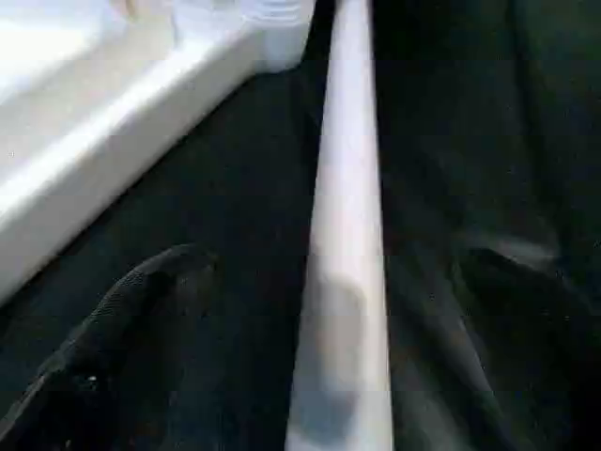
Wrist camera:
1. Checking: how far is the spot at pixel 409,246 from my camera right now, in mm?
About 223 mm.
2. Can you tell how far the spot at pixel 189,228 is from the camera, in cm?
About 20.6 cm.
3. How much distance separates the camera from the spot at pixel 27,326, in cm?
About 17.0 cm.
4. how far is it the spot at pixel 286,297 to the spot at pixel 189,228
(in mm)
About 67 mm.
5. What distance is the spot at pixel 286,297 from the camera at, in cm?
About 19.2 cm.
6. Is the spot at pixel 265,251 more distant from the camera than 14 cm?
Yes.
